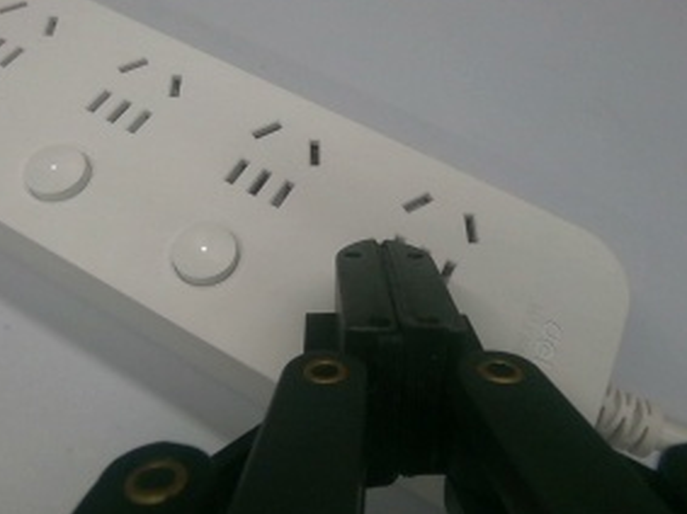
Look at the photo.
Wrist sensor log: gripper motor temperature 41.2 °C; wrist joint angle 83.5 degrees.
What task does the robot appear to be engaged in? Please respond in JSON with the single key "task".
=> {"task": "Positioning the closed gripper over an electrical device, possibly to interact with it"}
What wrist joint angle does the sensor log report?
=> 83.5 degrees
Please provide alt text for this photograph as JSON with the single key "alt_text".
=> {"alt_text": "A dark robotic gripper with closed jaws above a white power strip with several sockets and round buttons on a pale surface"}
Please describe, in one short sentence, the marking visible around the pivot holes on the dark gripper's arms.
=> The pivot holes are encircled by brass-coloured rings.
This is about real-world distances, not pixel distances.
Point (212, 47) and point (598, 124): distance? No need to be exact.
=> 14 cm.
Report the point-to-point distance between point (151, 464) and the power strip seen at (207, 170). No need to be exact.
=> 8 cm.
